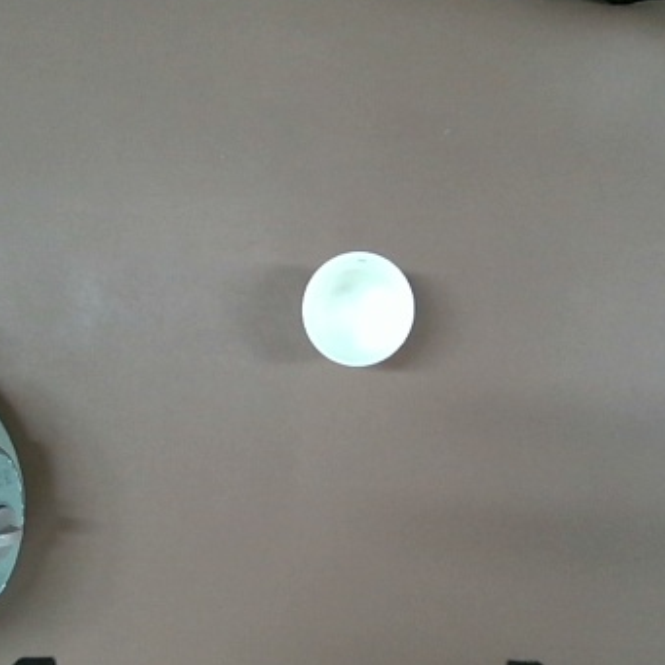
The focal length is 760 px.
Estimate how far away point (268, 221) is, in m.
0.598
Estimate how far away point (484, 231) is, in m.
0.595
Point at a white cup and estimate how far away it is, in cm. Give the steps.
Position in the image: (357, 299)
Edge pixels: (358, 252), (358, 365)
Span in pixels = 365 − 252 = 113 px
Actual span ≈ 7.8 cm
Depth = focal length × actual span / span in pixels = 760 × 7.8 / 113 = 52.5 cm
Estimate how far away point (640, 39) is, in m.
0.581
